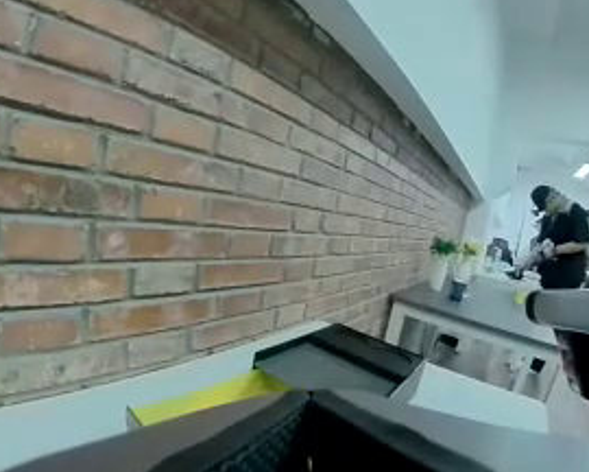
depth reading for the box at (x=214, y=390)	429 mm
